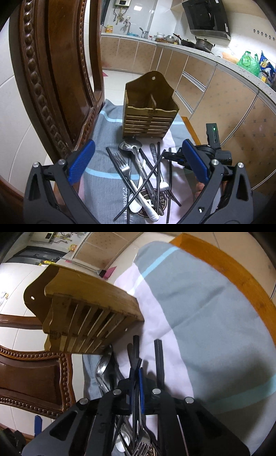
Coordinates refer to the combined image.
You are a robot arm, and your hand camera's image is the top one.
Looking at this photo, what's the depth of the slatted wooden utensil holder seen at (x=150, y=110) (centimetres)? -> About 25 centimetres from the camera.
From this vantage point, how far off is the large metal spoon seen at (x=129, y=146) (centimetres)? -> Its depth is about 27 centimetres.
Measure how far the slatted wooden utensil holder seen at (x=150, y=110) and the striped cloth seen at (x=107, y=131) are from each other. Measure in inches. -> About 6 inches.
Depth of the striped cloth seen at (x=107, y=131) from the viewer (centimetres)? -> The striped cloth seen at (x=107, y=131) sits about 32 centimetres away.
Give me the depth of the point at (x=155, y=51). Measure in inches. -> Approximately 75 inches.
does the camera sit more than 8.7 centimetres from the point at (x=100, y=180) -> Yes.
